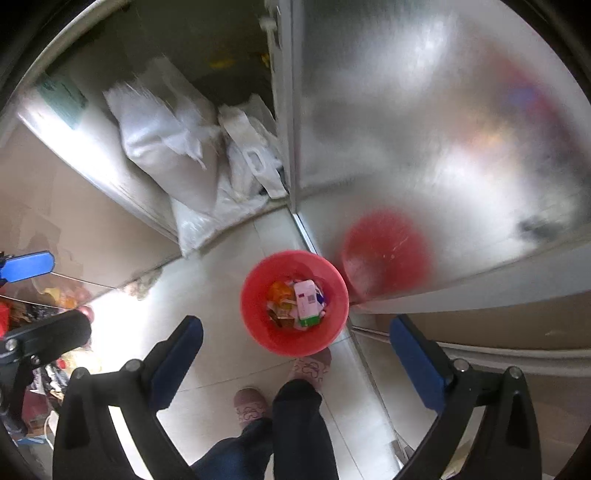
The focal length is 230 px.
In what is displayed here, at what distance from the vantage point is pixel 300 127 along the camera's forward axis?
1.017 ft

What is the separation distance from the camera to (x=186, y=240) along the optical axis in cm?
56.9

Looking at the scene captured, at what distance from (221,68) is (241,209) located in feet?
1.23

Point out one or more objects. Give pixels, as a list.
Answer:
- frosted glass door [425,129]

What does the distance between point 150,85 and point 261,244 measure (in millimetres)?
563

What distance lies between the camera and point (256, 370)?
0.61 metres

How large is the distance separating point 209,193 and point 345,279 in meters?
0.40

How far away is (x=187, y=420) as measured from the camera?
1.807ft

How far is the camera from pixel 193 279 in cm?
69.0

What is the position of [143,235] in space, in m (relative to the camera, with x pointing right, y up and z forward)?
(-0.388, 0.038, 0.464)

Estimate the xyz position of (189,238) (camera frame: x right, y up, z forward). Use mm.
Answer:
(-301, 33, 572)

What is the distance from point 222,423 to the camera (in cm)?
55.5

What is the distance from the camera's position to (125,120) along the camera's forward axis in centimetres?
26.5

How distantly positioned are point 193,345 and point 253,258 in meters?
0.62

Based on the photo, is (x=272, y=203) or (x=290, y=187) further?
(x=272, y=203)

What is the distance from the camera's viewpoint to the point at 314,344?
1.496ft

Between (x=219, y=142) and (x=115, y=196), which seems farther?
(x=219, y=142)
